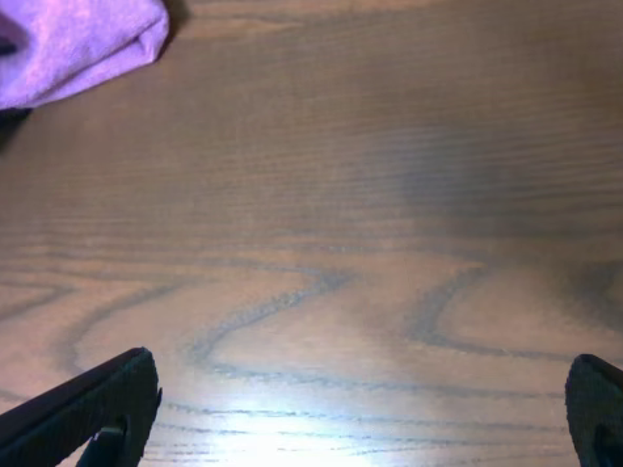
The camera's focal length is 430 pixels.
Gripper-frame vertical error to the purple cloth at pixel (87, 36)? It's 2.8 in up.
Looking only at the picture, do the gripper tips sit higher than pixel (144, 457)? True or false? True.
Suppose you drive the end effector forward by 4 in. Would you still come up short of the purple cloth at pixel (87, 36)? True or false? True.
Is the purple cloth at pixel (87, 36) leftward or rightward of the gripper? Should be left.
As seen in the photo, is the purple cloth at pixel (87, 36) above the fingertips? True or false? True.
